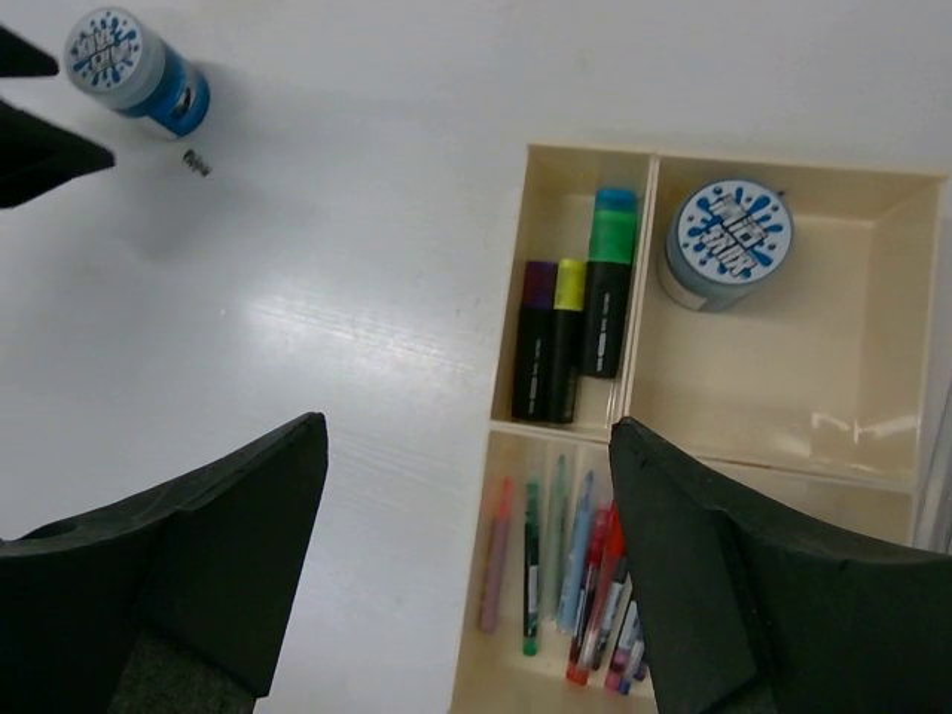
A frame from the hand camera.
Q1. Align with the red pen at x=597, y=543: left or right?
A1. right

Q2. How much more must the gripper move forward for its fingers to be level with the red pen at x=597, y=543, in inches? Leave out the unit.
A2. 2.6

